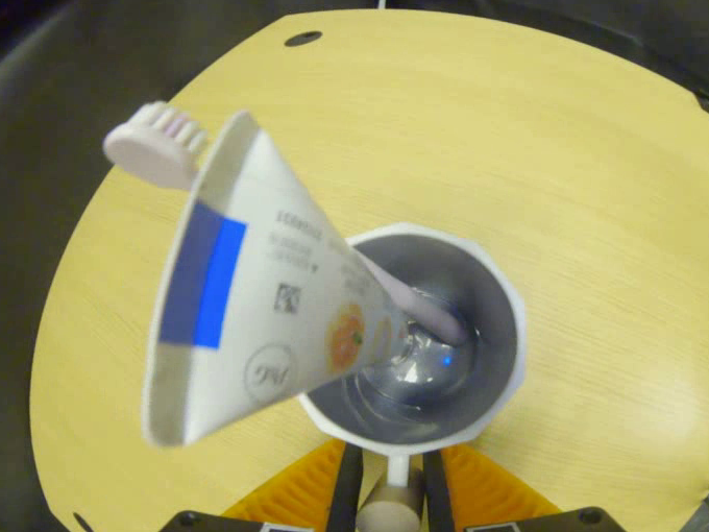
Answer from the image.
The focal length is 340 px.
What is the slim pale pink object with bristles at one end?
A toothbrush
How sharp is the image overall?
Rather soft and slightly blurry
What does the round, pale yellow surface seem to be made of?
It seems to be made of light wood or a wood-effect laminate.
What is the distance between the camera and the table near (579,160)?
about 0.312 metres
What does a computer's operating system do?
It manages the computer's hardware and lets other programs run on it.
